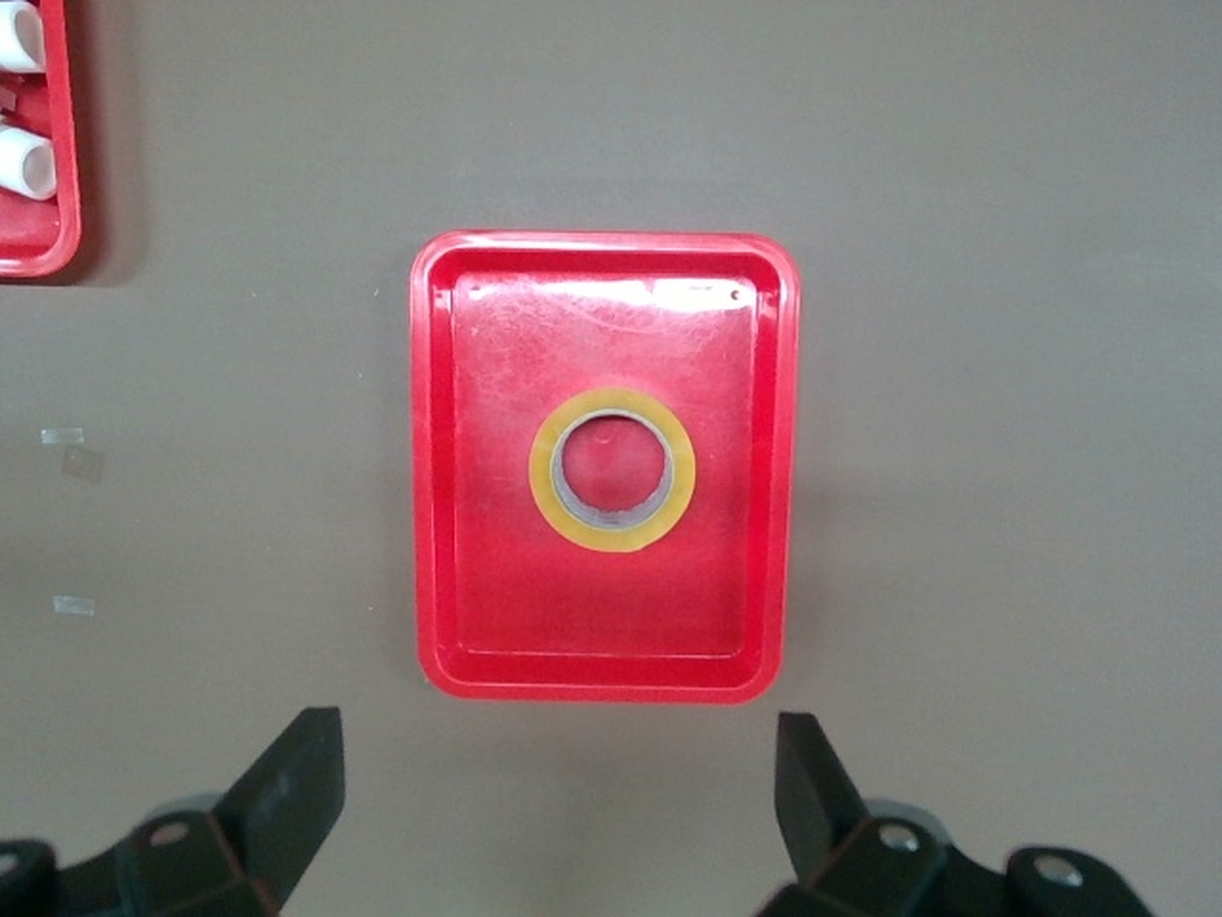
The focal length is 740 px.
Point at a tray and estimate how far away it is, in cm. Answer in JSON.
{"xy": [493, 598], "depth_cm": 56.1}
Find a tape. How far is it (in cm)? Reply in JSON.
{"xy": [611, 472], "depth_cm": 54.7}
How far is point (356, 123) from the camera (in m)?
0.515
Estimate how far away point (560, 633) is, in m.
0.564
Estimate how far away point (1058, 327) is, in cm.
52.8
